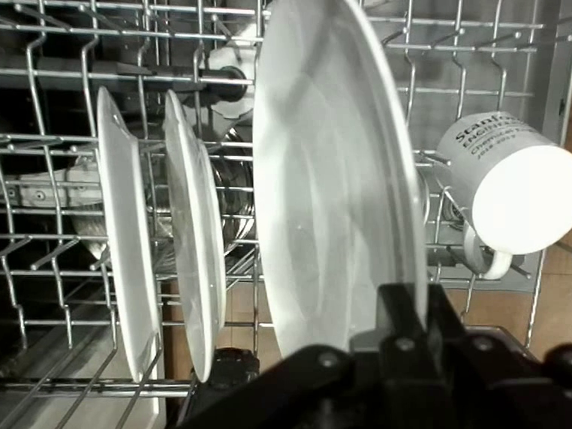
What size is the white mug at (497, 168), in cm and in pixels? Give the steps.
Physical span ≈ 11.9 cm
Edges: (464, 117), (547, 245)
Span in the image = √((547 - 464)² + (245 - 117)²) = 153 px
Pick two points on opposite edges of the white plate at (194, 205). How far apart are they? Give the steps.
Physical span ≈ 14.7 cm
Edges: (185, 115), (211, 367)
Span in the image = √((211 - 185)² + (367 - 115)²) = 253 px
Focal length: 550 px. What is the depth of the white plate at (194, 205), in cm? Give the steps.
Distance from the camera = focal length · physical span / span in the image = 550 · 14.7 / 253 = 32.0 cm
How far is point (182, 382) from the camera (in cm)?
45.8
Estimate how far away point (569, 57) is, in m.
0.436
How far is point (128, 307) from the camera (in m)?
0.301
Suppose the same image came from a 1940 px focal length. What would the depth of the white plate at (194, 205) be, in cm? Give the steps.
Distance from the camera = focal length · physical span / span in the image = 1940 · 14.7 / 253 = 112.7 cm
